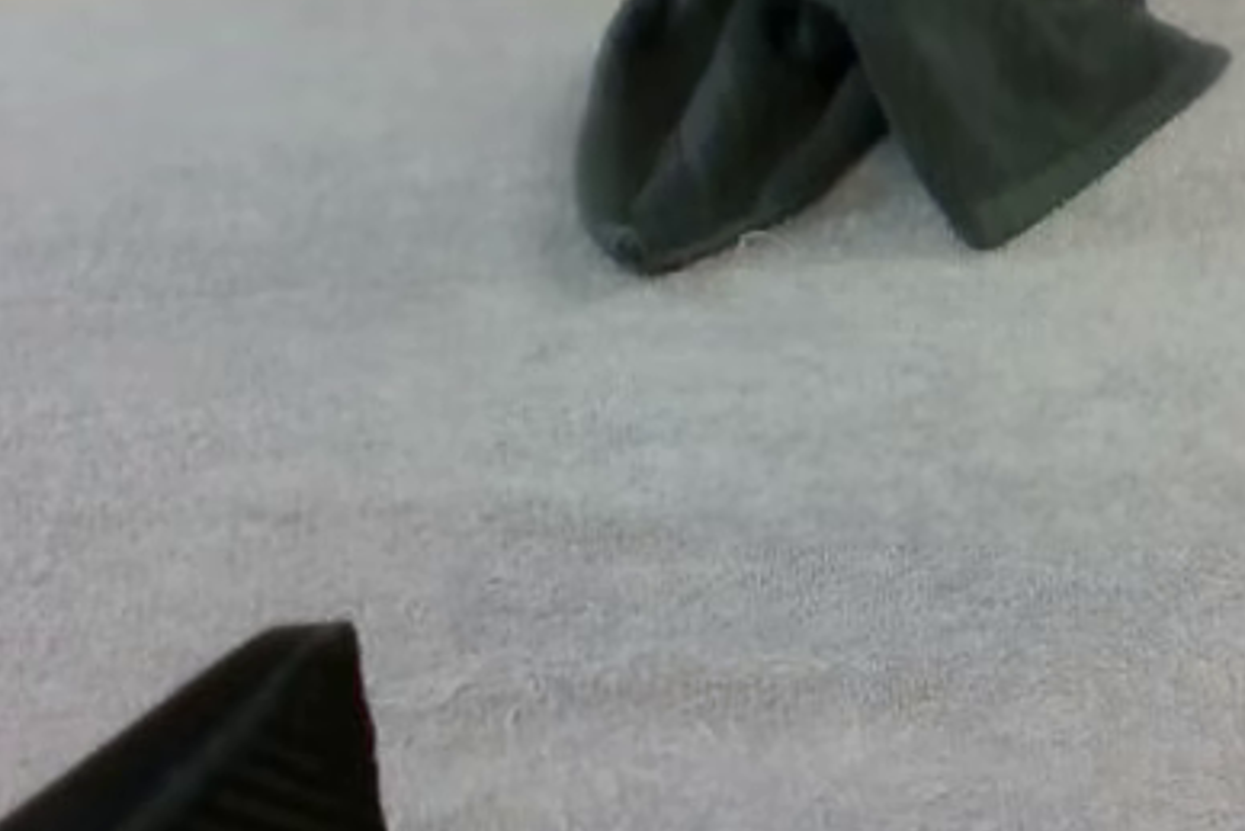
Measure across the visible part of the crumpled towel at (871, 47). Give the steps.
Actual size ≈ 20.0 cm
Opposite edges: (595, 69), (1171, 25)
Size in pixels = √((1171 − 595)² + (69 − 25)²) = 578 px
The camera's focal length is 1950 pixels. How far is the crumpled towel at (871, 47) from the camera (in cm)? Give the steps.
Depth = focal length × actual size ÷ size in pixels = 1950 × 20.0 ÷ 578 = 67.5 cm
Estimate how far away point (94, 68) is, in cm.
74.7
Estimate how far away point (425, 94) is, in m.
0.712
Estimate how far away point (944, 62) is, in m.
0.620
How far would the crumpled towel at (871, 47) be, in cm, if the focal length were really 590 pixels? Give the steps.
Depth = focal length × actual size ÷ size in pixels = 590 × 20.0 ÷ 578 = 20.4 cm
